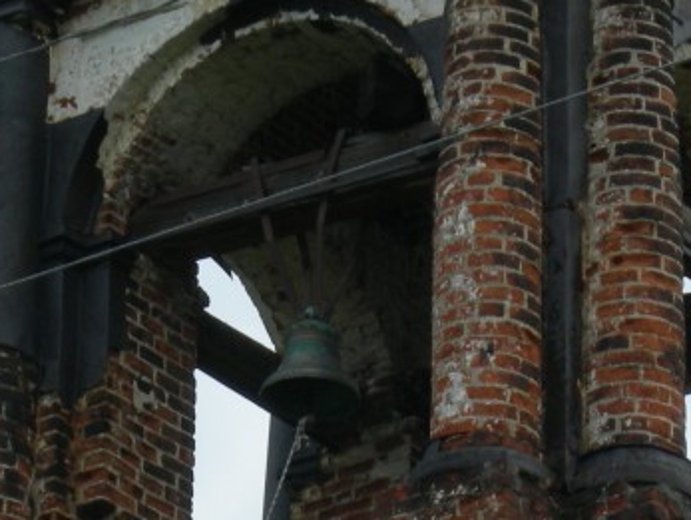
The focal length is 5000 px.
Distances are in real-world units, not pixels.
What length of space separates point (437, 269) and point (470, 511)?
4.11 feet

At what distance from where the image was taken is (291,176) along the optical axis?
21.7 metres

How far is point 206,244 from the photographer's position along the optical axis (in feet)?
71.9

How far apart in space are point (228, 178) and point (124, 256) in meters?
0.57

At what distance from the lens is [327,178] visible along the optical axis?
2143 centimetres

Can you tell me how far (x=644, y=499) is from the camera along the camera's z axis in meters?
19.8

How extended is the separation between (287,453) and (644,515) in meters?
3.80

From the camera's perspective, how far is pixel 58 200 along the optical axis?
22006 millimetres

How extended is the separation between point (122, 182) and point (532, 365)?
259 centimetres

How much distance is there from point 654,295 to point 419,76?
1.59 metres

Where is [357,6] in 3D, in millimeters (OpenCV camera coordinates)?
(51, -1091, 21622)

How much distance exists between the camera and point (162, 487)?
21.8 m

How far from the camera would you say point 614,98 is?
2084 centimetres

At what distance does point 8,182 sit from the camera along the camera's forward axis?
865 inches

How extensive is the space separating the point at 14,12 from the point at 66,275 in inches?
50.2

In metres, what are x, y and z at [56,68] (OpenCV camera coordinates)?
(-1.29, -0.85, 22.35)

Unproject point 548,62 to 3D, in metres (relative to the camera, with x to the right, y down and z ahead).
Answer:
(0.85, -0.82, 20.97)

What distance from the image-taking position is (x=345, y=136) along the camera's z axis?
852 inches
